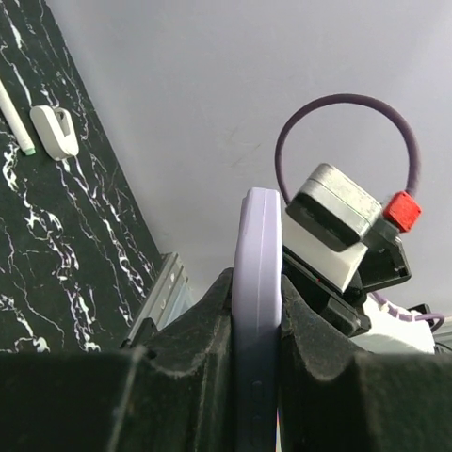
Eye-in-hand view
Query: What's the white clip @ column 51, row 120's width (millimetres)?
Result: Approximately 43 millimetres.
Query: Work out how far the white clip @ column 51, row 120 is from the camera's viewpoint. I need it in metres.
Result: Depth: 0.486 metres.
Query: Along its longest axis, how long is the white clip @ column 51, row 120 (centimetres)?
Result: Around 6.4 centimetres long.
